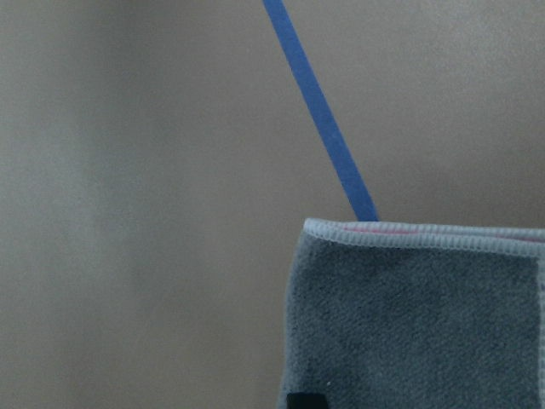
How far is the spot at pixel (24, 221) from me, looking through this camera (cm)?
28.2
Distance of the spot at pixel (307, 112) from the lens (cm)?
20.8
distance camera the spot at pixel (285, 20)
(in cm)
22.0
